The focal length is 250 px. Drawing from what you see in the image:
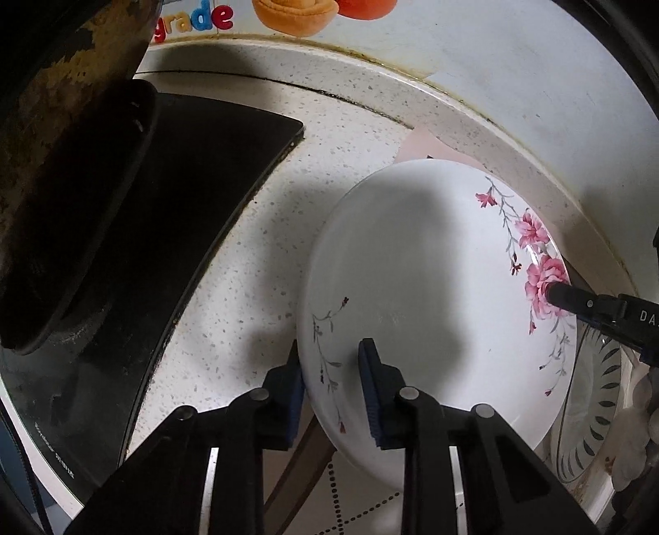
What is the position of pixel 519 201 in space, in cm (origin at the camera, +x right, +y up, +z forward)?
(14.8, 6.1, 14.7)

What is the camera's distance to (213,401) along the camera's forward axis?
12.4 cm

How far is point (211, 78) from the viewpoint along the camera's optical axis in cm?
20.1

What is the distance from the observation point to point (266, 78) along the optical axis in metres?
0.205

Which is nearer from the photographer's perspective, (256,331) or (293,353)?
(293,353)

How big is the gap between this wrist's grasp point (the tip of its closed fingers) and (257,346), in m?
0.042

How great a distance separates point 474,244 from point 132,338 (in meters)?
0.244

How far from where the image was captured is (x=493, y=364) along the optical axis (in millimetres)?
141

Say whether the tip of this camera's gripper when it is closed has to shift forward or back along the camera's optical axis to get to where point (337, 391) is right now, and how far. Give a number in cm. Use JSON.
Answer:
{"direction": "back", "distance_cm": 2.2}

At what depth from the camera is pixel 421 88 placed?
0.541ft

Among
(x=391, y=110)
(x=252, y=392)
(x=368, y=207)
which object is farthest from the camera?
(x=391, y=110)

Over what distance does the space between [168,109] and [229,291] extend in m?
0.208

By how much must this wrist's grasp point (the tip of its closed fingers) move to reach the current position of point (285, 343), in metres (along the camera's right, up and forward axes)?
(-0.025, -0.001, 0.009)

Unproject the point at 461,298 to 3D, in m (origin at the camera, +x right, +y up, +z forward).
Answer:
(0.090, -0.013, 0.154)

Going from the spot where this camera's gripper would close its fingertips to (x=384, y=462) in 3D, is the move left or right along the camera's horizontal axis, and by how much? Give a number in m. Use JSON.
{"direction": "right", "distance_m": 0.027}

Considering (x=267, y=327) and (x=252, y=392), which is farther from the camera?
(x=267, y=327)

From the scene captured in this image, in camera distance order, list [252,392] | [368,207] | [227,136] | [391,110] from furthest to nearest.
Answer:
[391,110], [227,136], [368,207], [252,392]

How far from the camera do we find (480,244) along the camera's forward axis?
6.33 inches

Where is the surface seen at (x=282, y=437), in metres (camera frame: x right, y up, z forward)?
(-0.014, -0.048, 0.065)

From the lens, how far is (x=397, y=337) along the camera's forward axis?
13.8cm

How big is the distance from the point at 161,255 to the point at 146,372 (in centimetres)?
7.7

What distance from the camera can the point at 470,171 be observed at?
14.5 centimetres

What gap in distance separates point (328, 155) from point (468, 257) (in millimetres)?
130

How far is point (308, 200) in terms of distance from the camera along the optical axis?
0.166 meters

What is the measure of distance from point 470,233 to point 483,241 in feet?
0.046

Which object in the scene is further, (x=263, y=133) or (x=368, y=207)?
(x=263, y=133)

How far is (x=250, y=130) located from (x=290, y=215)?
93 millimetres
